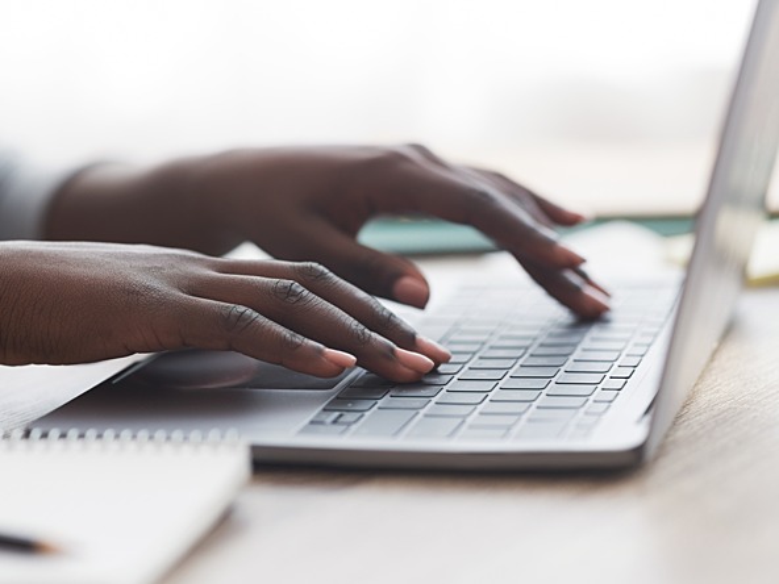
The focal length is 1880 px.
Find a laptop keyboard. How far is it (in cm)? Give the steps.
Location: (508, 371)
Opposite edges: (300, 429), (666, 318)
Size in the image = sqrt((666 - 300)^2 + (429 - 318)^2) = 382 px
True size: about 15.2 cm
Distance = focal length * true size / size in the image = 1880 * 15.2 / 382 = 74.8 cm
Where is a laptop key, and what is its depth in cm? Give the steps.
Location: (384, 422)
Opposite edges: (354, 432), (416, 413)
Size in the image = sqrt((416 - 354)^2 + (432 - 413)^2) = 65 px
True size: about 2.4 cm
Distance = focal length * true size / size in the image = 1880 * 2.4 / 65 = 69.4 cm
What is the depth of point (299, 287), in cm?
75.8
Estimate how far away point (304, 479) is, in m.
0.66
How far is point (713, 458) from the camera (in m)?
0.67
